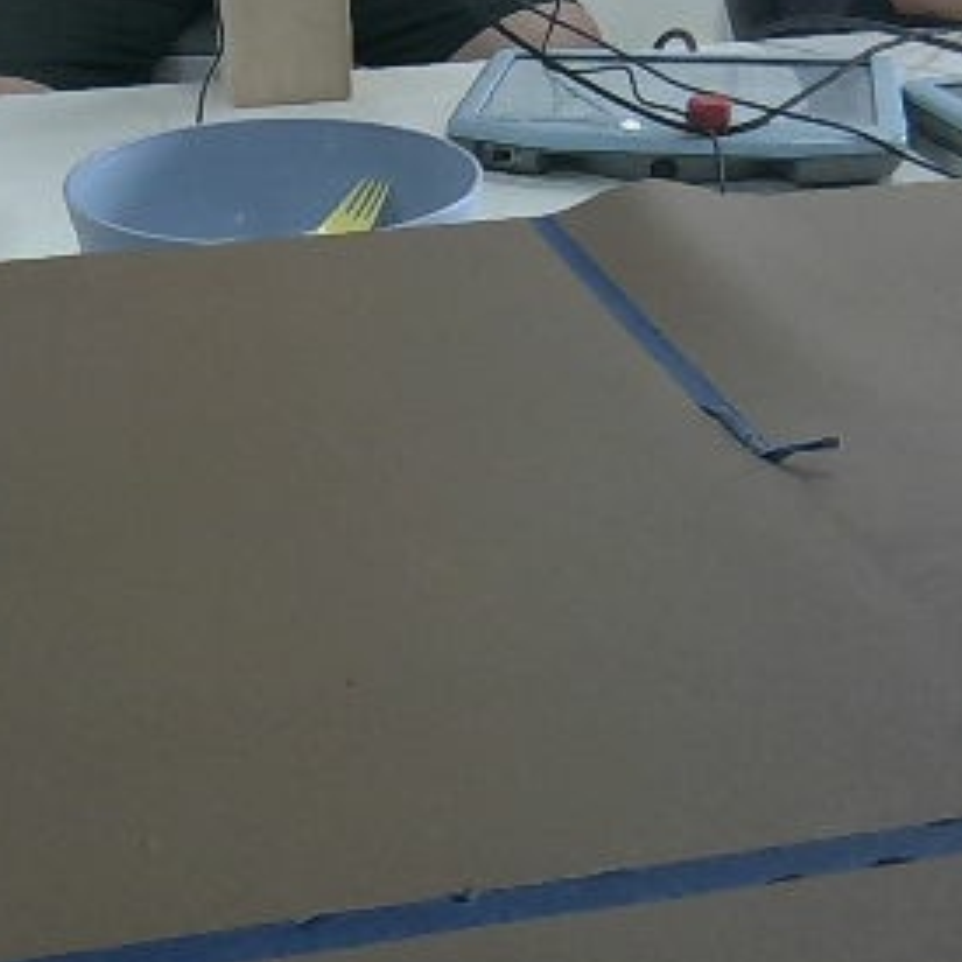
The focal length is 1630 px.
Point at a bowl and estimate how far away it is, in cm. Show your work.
Location: (225, 183)
Opposite edges: (67, 195), (474, 160)
Size in pixels = sqrt((474 - 67)**2 + (195 - 160)**2) = 409 px
Actual size ~ 19.5 cm
Depth = focal length * actual size / size in pixels = 1630 * 19.5 / 409 = 77.7 cm
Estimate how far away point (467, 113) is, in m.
1.10
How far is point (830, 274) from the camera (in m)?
0.62
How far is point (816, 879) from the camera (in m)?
0.33
